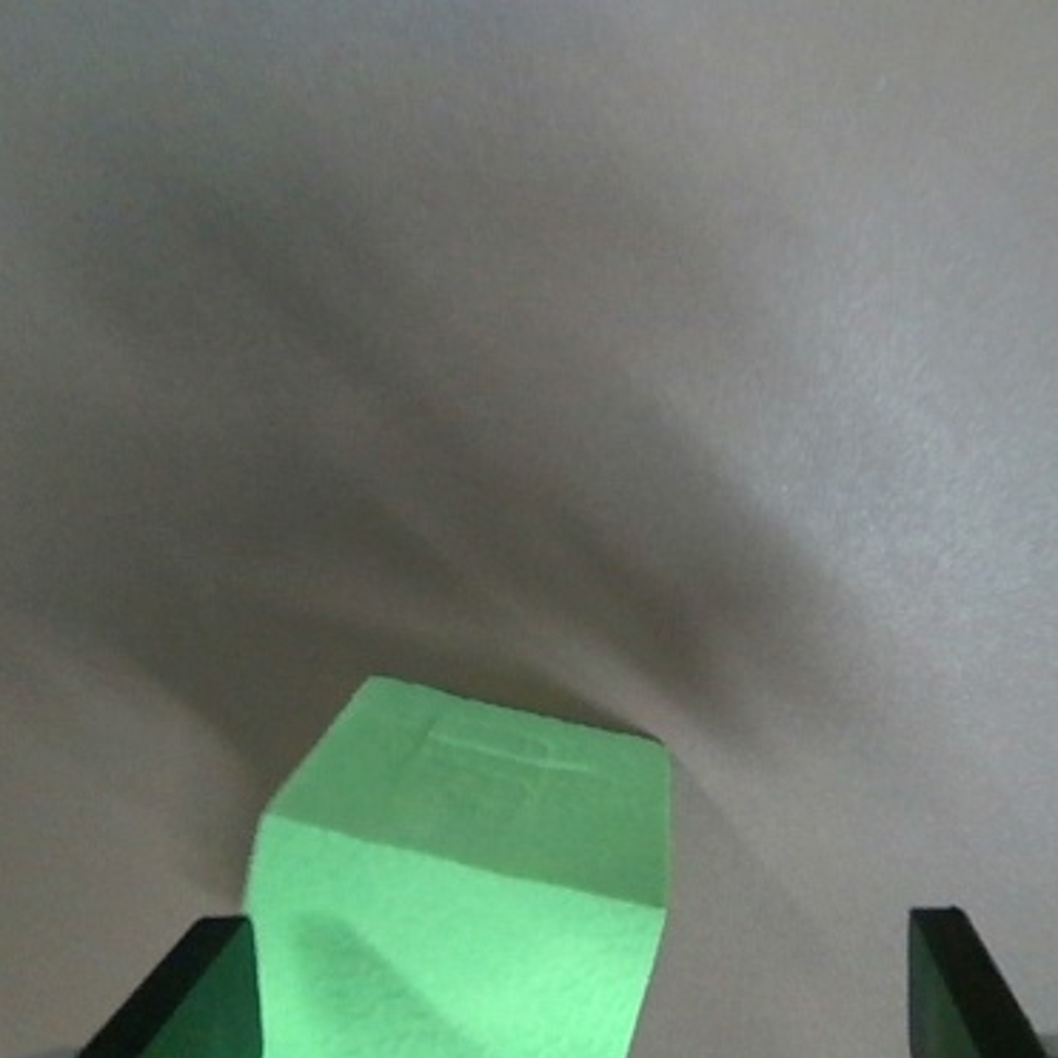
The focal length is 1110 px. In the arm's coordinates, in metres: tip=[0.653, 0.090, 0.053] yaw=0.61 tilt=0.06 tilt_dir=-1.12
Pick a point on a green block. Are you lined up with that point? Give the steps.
Green block: pixel (454, 962)
Where the gripper would land: (587, 925)
Error right in the picture ≈ -0.019 m
Error up in the picture ≈ 0.000 m
Picture right, in the arm's axes = (cos(yaw), sin(yaw)) = (cos(0.61), sin(0.61)) = (0.820, 0.573)
Picture up, in the arm's axes = (-sin(yaw), cos(yaw)) = (-0.573, 0.820)
Move = error right × picture right + error up × picture up = -0.019 × (0.820, 0.573) + 0.000 × (-0.573, 0.820) = (-0.016, -0.011) m
New position = tip + move = (0.653, 0.090) + (-0.016, -0.011) = (0.637, 0.079) m
Distance to move = √((-0.016)² + (-0.011)²) = 0.019 m
Lined up (within 0.02 m)? 0.019 < 0.02, so yes
